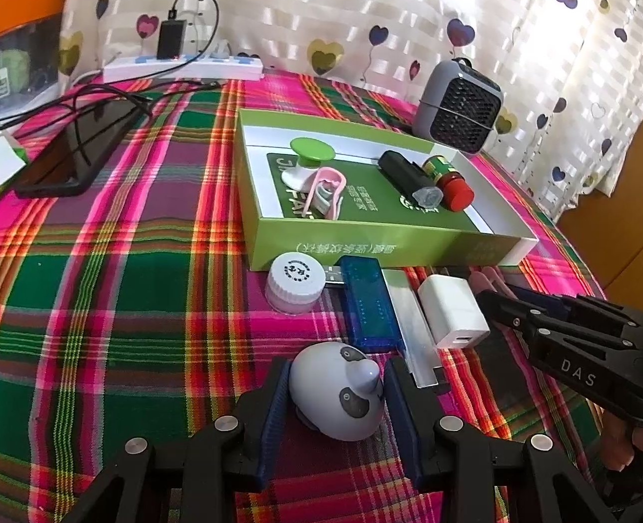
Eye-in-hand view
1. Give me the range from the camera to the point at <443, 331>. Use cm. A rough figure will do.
Approximately 15 cm.
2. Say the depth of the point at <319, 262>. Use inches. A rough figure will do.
Approximately 6 in.
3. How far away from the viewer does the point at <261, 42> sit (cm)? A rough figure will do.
Approximately 44 cm.
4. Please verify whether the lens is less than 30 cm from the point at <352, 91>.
No.
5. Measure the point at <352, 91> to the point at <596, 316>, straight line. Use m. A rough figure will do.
Approximately 0.52 m.
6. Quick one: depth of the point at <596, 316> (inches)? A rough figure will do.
Approximately 6 in.
